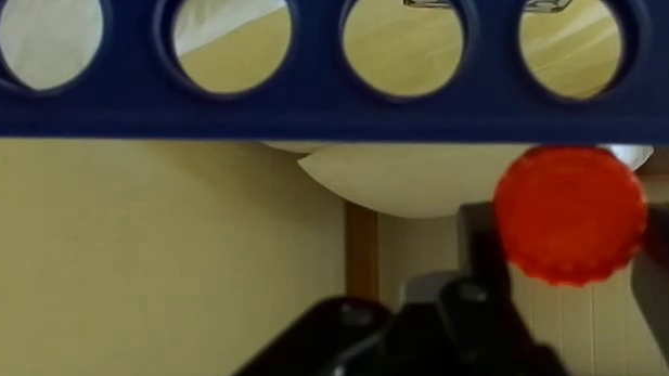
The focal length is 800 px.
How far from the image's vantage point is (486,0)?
16.4 centimetres

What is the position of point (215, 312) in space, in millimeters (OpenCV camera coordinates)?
(-266, 282, 1867)

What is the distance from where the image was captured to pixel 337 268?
2.23 meters

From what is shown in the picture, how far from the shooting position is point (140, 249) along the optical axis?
5.662 feet

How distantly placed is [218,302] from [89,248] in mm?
356

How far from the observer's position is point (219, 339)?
1.87 m

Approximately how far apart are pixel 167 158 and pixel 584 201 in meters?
1.70

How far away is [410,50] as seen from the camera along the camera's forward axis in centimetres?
104.3

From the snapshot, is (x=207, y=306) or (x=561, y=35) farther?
(x=207, y=306)

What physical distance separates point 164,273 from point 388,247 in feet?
2.29

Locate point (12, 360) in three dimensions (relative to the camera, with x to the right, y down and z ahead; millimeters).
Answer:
(-561, 302, 1496)

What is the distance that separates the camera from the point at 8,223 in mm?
1521

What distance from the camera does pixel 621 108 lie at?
165 mm

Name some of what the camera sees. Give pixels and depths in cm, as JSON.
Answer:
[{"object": "orange chip", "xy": [573, 215], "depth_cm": 15.6}]

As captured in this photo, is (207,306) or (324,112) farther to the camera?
(207,306)

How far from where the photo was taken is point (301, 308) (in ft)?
6.87

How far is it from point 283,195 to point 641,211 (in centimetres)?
193.8
